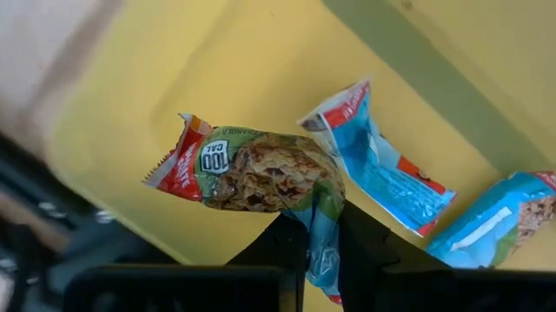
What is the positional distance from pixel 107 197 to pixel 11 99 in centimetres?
8.7

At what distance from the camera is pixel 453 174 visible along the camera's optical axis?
188 millimetres

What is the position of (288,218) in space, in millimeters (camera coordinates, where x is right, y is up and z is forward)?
(2, -18, 82)

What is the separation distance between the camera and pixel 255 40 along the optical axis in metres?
0.172

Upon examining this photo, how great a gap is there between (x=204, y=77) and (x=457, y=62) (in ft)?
0.518

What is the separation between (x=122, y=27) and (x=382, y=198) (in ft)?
0.631

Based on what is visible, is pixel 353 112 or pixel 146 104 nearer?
pixel 353 112

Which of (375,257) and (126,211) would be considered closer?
(375,257)

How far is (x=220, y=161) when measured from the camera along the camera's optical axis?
8.7 centimetres

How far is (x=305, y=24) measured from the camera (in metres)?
0.170

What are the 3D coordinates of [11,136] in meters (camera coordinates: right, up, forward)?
(-0.182, 0.015, 0.189)

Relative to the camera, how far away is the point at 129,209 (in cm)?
19.9

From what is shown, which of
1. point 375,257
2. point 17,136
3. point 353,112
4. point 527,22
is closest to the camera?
point 375,257

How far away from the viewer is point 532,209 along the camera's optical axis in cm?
16.2

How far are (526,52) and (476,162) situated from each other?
0.072 m

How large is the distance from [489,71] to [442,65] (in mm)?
30

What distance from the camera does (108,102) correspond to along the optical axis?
0.183 metres

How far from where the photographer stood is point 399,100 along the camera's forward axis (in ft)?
0.585

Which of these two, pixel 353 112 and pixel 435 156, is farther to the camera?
pixel 435 156

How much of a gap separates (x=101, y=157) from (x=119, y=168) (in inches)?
0.56

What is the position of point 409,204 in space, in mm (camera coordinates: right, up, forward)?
(79, -28, 171)

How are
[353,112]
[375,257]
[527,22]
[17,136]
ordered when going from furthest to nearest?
1. [17,136]
2. [527,22]
3. [353,112]
4. [375,257]

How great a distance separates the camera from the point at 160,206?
198 mm
